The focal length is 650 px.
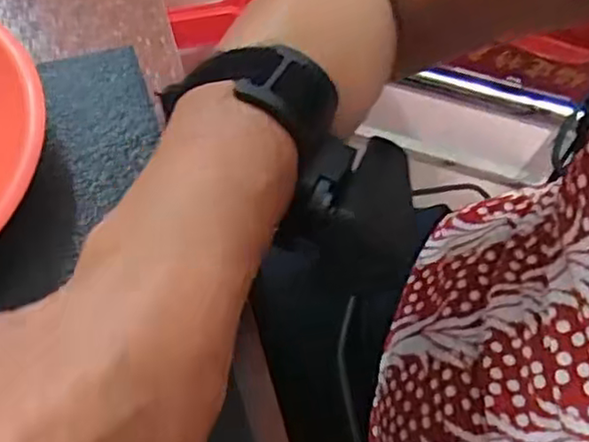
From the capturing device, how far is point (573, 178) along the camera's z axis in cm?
27.3

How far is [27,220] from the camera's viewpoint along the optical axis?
262 millimetres

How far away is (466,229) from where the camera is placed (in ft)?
1.259

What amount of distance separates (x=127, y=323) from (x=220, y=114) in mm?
87

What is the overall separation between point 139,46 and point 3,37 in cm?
8.2

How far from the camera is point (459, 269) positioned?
1.182 ft

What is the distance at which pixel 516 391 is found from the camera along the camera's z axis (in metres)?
0.304

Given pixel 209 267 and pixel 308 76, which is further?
pixel 308 76

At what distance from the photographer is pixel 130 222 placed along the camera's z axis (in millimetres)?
189

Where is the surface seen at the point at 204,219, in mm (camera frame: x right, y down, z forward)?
(-26, 0, 182)

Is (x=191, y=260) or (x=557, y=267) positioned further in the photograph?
(x=557, y=267)

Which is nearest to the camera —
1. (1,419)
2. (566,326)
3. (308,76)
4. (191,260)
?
(1,419)

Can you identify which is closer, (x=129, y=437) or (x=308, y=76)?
(x=129, y=437)

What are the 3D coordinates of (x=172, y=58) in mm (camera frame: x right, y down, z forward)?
(-69, -91, 355)

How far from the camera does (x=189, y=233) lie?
177mm

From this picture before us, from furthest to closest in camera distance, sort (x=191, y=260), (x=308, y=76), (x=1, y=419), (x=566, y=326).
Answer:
(x=566, y=326), (x=308, y=76), (x=191, y=260), (x=1, y=419)

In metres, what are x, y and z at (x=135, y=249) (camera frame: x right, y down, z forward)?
(-0.045, 0.008, 0.177)

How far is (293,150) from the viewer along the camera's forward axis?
221 millimetres

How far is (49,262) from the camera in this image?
0.257m

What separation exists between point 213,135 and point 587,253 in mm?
145

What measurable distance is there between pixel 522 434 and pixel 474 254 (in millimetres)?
100

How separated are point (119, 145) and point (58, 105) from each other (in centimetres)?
4.1

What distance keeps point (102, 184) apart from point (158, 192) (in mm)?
98
